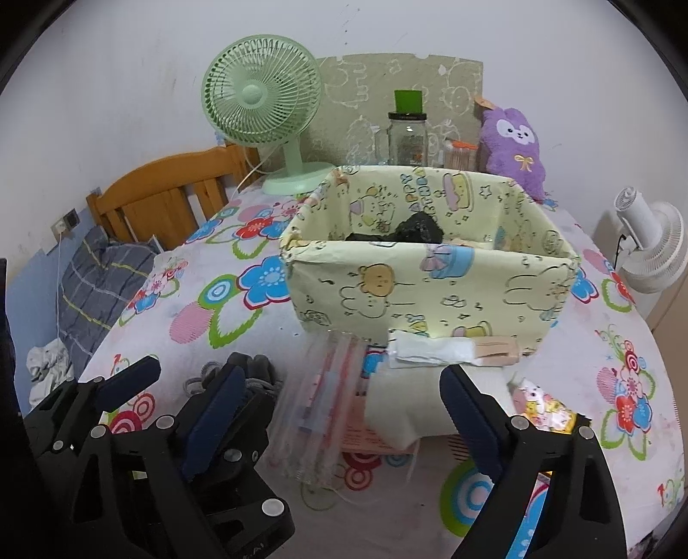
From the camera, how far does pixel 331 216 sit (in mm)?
235

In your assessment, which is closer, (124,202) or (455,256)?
(455,256)

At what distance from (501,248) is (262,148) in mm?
617

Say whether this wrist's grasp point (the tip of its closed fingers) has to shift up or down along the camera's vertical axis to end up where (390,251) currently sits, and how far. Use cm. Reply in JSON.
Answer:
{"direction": "up", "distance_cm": 5.9}

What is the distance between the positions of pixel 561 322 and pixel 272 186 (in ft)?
1.74

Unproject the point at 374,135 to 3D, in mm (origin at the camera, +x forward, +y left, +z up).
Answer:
(537, -76, 373)

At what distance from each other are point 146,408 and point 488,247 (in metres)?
0.39

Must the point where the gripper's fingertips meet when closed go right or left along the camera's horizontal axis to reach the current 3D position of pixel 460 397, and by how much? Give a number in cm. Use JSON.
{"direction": "right", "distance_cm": 4.5}

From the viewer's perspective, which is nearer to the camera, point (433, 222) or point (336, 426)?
point (336, 426)

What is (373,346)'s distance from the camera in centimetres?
21.1

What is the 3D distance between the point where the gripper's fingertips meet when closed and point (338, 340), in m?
0.05

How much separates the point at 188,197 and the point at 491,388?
0.92m

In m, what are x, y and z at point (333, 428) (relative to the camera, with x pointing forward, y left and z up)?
(0.139, 0.005, -0.077)

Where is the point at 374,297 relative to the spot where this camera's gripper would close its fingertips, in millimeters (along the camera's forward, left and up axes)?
(32, -19, 35)

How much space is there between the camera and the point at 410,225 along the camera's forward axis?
0.796 feet

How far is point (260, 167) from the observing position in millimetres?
631

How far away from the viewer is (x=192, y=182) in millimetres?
657

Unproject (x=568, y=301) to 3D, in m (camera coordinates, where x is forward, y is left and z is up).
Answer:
(0.214, -0.251, -0.007)

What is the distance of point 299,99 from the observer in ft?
1.10

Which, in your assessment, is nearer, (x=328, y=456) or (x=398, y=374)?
(x=328, y=456)

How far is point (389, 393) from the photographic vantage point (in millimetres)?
141

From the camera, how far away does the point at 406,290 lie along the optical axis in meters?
0.15

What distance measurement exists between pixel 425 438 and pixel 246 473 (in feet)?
0.40

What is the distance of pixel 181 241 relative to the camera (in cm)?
83.2

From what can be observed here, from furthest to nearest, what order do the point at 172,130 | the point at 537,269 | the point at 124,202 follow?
the point at 124,202, the point at 172,130, the point at 537,269

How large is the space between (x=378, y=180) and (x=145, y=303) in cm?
33.3

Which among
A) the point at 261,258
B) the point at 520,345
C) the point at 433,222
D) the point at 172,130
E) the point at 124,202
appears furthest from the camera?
the point at 124,202
